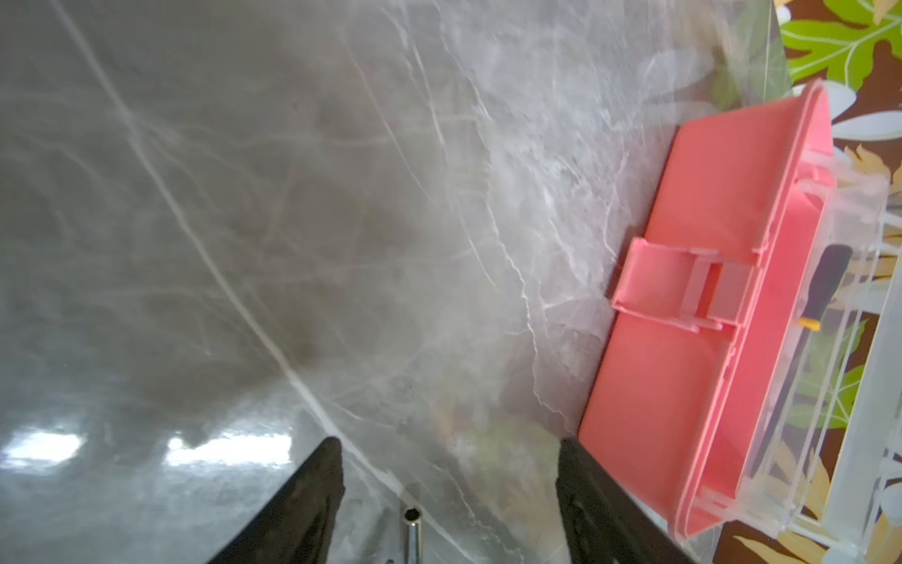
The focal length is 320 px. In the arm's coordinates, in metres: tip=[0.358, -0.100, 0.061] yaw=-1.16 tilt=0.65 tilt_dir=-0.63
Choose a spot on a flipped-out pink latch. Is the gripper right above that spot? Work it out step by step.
Flipped-out pink latch: at (681, 288)
Spot straight below the gripper: (379, 387)
Error right in the image ≈ 0.183 m
Error up in the image ≈ 0.028 m
Image right, in the arm's axes = (cos(yaw), sin(yaw)) = (cos(-1.16), sin(-1.16)) = (0.399, -0.917)
Image up, in the arm's axes = (-sin(yaw), cos(yaw)) = (0.917, 0.399)
Move = error right × image right + error up × image up = 0.183 × (0.399, -0.917) + 0.028 × (0.917, 0.399) = (0.099, -0.157) m
New position = tip + move = (0.358, -0.100) + (0.099, -0.157) = (0.457, -0.257) m
Length of the move = √(0.099² + (-0.157)²) = 0.186 m
Lined up (within 0.02 m)? 0.186 ≥ 0.02, so no
